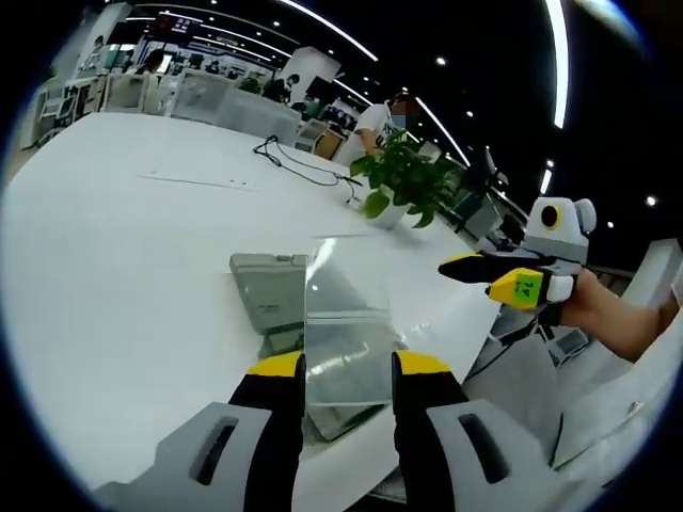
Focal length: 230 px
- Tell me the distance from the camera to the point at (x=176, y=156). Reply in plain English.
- The point at (x=176, y=156) has a depth from the camera of 15.9 inches.
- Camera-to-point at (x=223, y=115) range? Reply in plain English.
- The point at (x=223, y=115) lies at roughly 31.8 inches from the camera.
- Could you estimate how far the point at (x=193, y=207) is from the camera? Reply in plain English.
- In camera coordinates, the point at (x=193, y=207) has a depth of 12.4 inches.
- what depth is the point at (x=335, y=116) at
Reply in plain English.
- Measured from the camera, the point at (x=335, y=116) is 177.3 inches away.
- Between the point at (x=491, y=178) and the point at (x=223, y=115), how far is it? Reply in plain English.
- The direct distance between the point at (x=223, y=115) and the point at (x=491, y=178) works out to 83.2 inches.
